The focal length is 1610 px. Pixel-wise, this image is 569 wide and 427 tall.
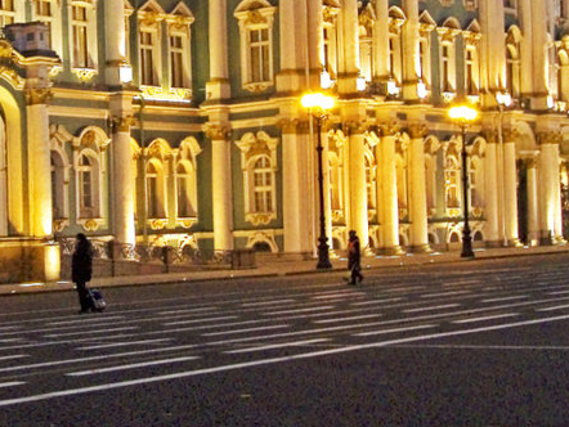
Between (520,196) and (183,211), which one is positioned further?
(520,196)

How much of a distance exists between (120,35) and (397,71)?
52.9 ft

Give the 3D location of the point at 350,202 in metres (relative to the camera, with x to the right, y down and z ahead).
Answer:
(2.65, -0.45, 65.11)

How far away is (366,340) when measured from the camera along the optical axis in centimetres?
2265

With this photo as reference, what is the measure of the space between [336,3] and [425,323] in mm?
40123

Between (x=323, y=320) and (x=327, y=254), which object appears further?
(x=327, y=254)

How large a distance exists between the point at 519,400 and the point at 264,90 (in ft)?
160

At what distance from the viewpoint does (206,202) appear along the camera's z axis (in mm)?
64591

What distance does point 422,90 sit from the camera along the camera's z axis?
70.3 m

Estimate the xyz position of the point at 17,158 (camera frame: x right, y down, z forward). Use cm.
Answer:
(-820, -166, 4896)

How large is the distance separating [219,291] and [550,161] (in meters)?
42.8

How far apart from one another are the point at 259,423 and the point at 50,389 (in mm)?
3468

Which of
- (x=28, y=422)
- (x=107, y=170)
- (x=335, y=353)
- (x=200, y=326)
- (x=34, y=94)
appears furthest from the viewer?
(x=107, y=170)

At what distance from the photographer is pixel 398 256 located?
2616 inches

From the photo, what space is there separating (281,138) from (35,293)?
72.6ft

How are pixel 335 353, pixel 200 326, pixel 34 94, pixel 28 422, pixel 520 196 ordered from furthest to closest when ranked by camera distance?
pixel 520 196 > pixel 34 94 > pixel 200 326 > pixel 335 353 > pixel 28 422

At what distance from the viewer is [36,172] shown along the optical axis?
160ft

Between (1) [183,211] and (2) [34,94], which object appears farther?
(1) [183,211]

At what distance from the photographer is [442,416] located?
14.2 metres

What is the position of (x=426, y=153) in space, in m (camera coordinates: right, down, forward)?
(6.20, -2.64, 71.14)

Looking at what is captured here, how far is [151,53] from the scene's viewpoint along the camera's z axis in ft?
204

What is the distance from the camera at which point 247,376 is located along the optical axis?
17609mm

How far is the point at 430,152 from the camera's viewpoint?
235 feet
